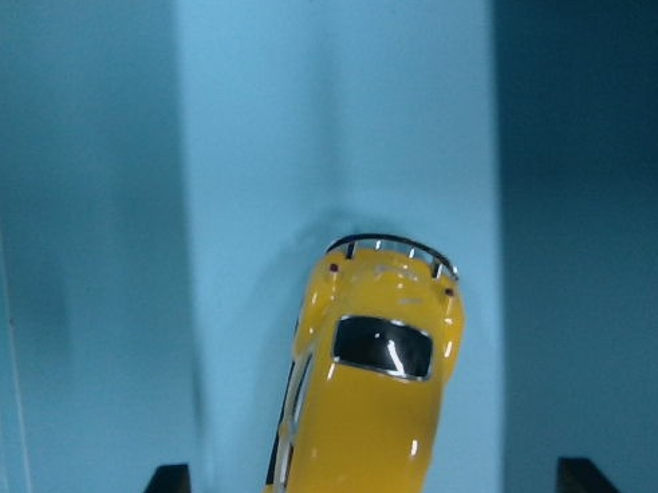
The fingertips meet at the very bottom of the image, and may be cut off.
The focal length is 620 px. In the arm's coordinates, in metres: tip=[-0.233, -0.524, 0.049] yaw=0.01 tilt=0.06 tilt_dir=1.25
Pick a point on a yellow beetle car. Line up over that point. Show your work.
Yellow beetle car: pixel (381, 319)
Going straight down, the gripper lands at: (367, 468)
Error right in the picture: about 0.004 m
Error up in the picture: about 0.040 m
Picture right, in the arm's axes = (cos(yaw), sin(yaw)) = (cos(0.01), sin(0.01)) = (1.000, 0.010)
Picture up, in the arm's axes = (-sin(yaw), cos(yaw)) = (-0.010, 1.000)
Move = error right * picture right + error up * picture up = 0.004 * (1.000, 0.010) + 0.040 * (-0.010, 1.000) = (0.004, 0.040) m
New position = tip + move = (-0.233, -0.524) + (0.004, 0.040) = (-0.229, -0.484) m
Length of the move = sqrt(0.004^2 + 0.040^2) = 0.040 m
Lined up to begin with (within 0.02 m)? 0.040 >= 0.02, so no
